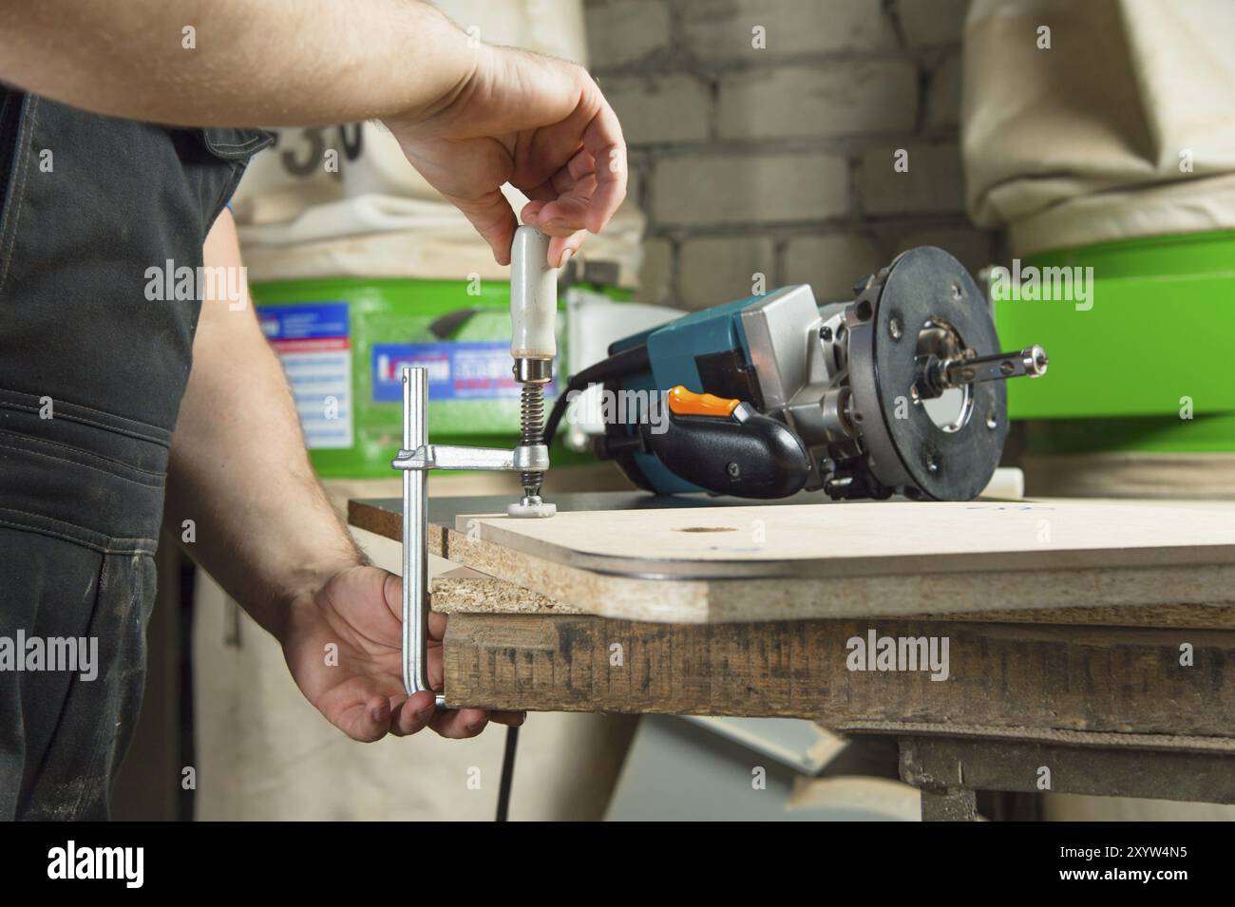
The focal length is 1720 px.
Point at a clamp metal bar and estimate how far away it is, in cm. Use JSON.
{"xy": [415, 536], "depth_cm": 106.3}
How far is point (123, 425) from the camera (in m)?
1.157
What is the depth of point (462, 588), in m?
1.048
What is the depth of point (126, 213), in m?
1.145
